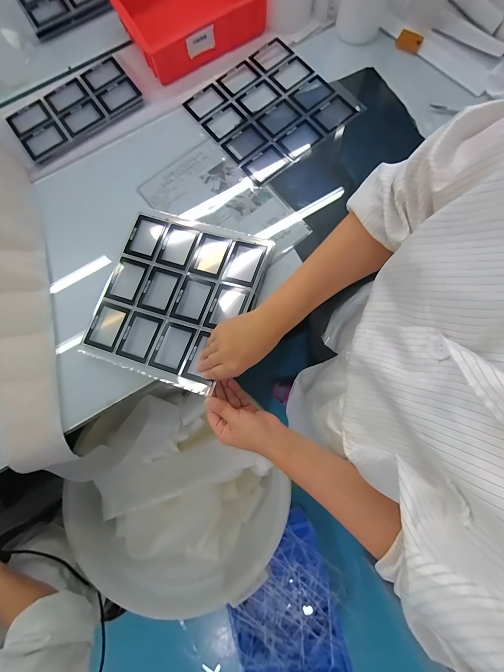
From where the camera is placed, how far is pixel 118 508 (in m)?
0.765

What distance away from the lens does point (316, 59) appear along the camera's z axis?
2.198 feet

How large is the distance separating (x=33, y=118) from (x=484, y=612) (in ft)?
3.251

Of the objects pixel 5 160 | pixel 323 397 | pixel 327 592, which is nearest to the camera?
pixel 323 397

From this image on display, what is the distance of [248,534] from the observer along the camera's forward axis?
78.5 cm

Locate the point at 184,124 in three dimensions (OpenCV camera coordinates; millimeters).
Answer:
(-147, -462, 655)

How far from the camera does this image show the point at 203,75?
67.2 centimetres

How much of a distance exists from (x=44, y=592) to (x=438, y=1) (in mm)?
1432

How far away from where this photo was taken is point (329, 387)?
17.67 inches

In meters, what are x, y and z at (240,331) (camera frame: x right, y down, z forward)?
(-0.015, -0.007, 0.417)

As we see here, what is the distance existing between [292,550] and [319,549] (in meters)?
0.089

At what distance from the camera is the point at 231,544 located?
0.803m

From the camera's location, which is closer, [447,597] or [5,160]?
[447,597]

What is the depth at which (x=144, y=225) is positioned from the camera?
0.589m

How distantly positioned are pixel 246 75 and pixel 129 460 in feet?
3.160

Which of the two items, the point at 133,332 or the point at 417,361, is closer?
the point at 417,361

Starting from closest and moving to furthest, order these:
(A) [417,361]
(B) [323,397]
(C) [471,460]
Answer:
(C) [471,460] < (A) [417,361] < (B) [323,397]

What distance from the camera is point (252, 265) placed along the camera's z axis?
54.3 centimetres

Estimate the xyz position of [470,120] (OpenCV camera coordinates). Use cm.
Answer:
(19.2, -19.0, 26.4)

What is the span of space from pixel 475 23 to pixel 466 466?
3.147ft

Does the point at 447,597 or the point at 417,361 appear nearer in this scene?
the point at 447,597

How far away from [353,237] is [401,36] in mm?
655

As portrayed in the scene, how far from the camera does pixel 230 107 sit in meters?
0.654
